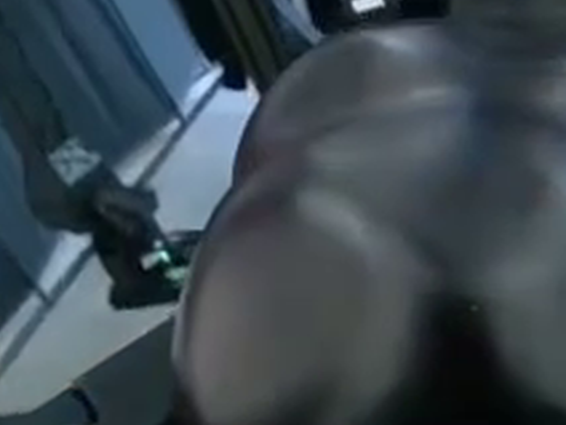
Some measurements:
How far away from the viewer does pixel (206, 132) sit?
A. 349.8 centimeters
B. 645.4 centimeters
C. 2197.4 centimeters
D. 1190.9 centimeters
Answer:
A.
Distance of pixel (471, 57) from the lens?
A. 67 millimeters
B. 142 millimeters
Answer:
A.
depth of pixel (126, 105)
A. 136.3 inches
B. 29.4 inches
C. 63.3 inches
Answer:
A.
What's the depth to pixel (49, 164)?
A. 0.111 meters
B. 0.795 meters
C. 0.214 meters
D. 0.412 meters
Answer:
B.
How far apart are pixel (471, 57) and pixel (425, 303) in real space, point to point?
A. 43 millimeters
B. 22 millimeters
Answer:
B.
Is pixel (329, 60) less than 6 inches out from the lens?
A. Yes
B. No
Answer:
A.
